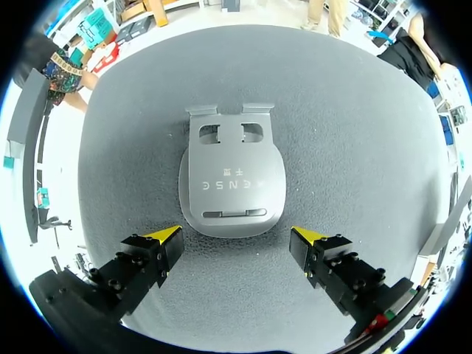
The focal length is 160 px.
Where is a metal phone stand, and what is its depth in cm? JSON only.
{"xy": [232, 180], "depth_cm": 10.1}
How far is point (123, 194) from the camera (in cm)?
11.6
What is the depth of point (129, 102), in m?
0.125
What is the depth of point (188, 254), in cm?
11.3
